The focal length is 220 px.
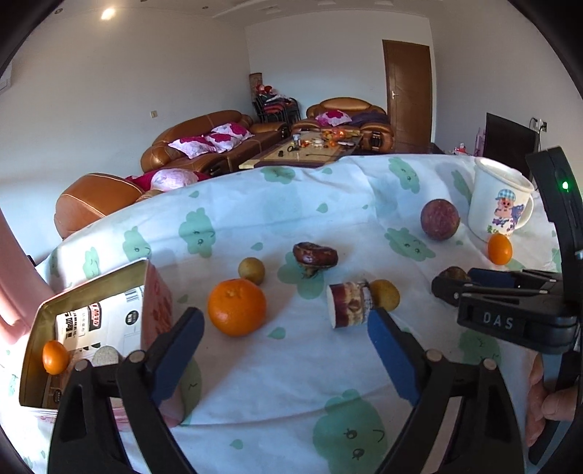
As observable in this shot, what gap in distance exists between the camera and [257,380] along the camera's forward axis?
138 millimetres

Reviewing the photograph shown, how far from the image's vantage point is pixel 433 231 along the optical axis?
0.214 metres

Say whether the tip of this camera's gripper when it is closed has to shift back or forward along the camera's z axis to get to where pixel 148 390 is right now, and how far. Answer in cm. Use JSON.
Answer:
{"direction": "back", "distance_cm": 7.7}

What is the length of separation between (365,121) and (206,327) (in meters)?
3.580

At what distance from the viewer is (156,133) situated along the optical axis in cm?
213.0

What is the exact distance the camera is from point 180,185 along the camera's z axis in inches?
44.90

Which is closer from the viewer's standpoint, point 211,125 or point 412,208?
point 412,208

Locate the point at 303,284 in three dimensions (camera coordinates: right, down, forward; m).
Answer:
(0.017, 0.033, 0.206)

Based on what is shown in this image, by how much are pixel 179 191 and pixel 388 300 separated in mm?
275

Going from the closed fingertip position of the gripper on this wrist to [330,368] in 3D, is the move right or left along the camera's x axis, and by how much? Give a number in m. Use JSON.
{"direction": "right", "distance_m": 0.032}

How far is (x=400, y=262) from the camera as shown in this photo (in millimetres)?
208

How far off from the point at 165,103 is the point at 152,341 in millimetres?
3112

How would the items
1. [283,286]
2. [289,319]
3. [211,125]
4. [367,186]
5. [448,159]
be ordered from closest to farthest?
1. [289,319]
2. [283,286]
3. [367,186]
4. [448,159]
5. [211,125]

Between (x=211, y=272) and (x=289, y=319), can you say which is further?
(x=211, y=272)

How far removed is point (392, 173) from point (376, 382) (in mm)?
257

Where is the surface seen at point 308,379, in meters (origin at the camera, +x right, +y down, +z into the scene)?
(0.016, 0.090, 0.135)

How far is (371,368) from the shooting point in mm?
133

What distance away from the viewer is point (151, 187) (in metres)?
1.136

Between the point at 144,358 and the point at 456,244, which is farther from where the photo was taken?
the point at 456,244

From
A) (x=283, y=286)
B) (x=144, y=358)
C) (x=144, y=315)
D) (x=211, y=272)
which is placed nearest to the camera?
(x=144, y=358)

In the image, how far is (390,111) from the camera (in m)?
3.206

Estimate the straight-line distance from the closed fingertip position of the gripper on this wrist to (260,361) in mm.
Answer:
55

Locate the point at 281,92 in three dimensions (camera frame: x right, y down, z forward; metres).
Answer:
(-0.073, -3.062, 3.561)

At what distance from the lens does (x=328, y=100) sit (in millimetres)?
3193

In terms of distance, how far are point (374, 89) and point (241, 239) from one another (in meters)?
4.315

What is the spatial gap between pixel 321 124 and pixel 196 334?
356.1 cm

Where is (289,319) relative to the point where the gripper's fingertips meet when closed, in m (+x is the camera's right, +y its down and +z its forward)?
(0.004, 0.023, 0.047)
